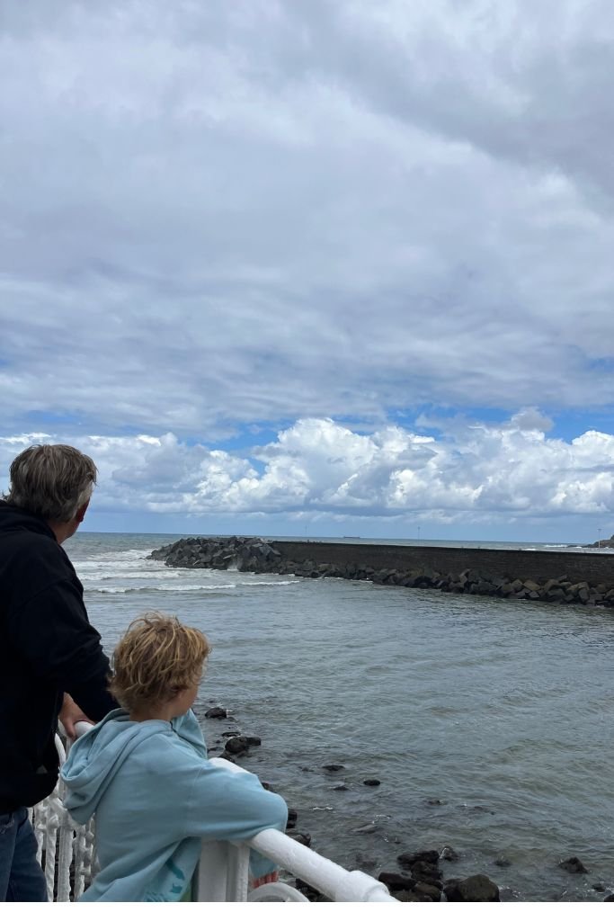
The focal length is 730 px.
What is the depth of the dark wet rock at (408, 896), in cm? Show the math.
Endpoints: (395, 896), (423, 898)
Physical size ≈ 18.5 cm
Size in the image = sqrt((423 - 395)^2 + (898 - 896)^2) = 28 px
Distance = focal length * physical size / size in the image = 730 * 18.5 / 28 = 482.3 cm
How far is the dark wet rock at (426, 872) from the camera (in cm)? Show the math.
Endpoints: (410, 868), (443, 877)
Physical size ≈ 23.3 cm
Size in the image = sqrt((443 - 410)^2 + (877 - 868)^2) = 34 px
Distance = focal length * physical size / size in the image = 730 * 23.3 / 34 = 500.3 cm
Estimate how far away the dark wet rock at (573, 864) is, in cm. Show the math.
Endpoints: (558, 865), (586, 868)
Physical size ≈ 20.3 cm
Size in the image = sqrt((586 - 558)^2 + (868 - 865)^2) = 28 px
Distance = focal length * physical size / size in the image = 730 * 20.3 / 28 = 529.2 cm
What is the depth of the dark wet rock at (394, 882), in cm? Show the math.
Endpoints: (379, 880), (414, 881)
Physical size ≈ 23.5 cm
Size in the image = sqrt((414 - 379)^2 + (881 - 880)^2) = 35 px
Distance = focal length * physical size / size in the image = 730 * 23.5 / 35 = 490.1 cm
